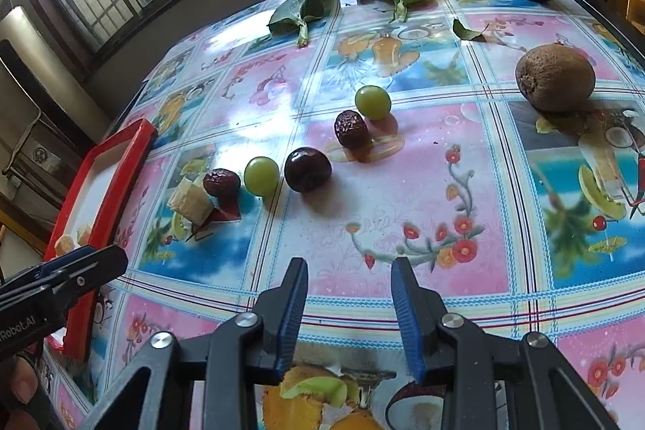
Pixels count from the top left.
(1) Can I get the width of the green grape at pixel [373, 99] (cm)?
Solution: 2.3
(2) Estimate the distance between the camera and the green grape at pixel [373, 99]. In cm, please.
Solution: 18.1
